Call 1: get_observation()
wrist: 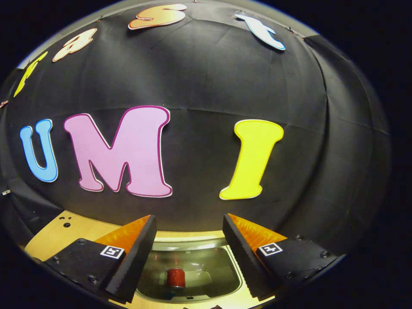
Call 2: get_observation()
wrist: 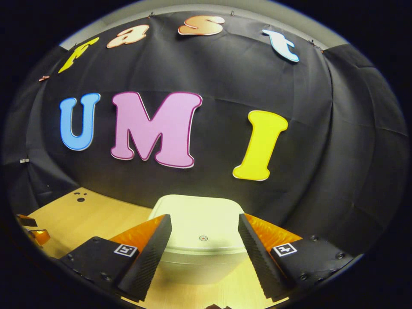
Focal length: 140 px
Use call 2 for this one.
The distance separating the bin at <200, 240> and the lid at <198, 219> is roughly 6.6 cm.
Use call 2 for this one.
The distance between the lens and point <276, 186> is 53.0 cm.
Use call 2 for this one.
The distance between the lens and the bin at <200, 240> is 18.5 cm.
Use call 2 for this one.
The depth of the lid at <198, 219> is 24.9 cm.
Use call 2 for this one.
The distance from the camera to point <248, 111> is 44.2 cm.
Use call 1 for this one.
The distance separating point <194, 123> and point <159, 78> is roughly 16.1 cm.
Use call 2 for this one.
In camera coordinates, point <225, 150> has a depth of 48.7 cm.
